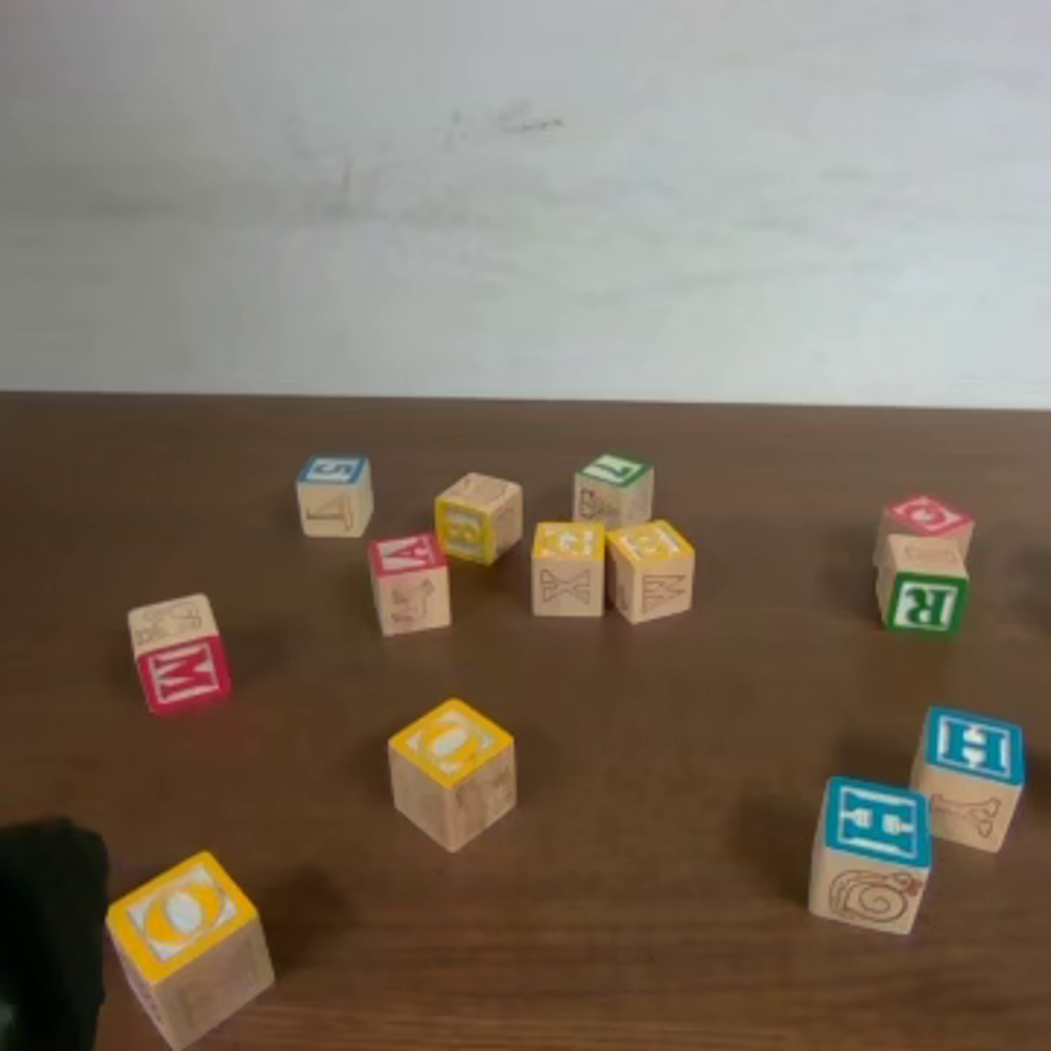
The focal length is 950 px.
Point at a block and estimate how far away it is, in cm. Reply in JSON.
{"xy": [182, 924], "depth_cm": 24.8}
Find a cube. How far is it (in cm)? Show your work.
Position in the image: (871, 862)
Opposite edges: (858, 926), (886, 786)
Apparent size = sqrt((886 - 858)^2 + (926 - 786)^2) = 143 px
Physical size ≈ 4.2 cm
Distance from the camera = focal length * physical size / apparent size = 950 * 4.2 / 143 = 27.9 cm
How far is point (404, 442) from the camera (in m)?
0.573
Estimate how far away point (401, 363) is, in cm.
61.8
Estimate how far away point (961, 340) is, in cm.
59.8
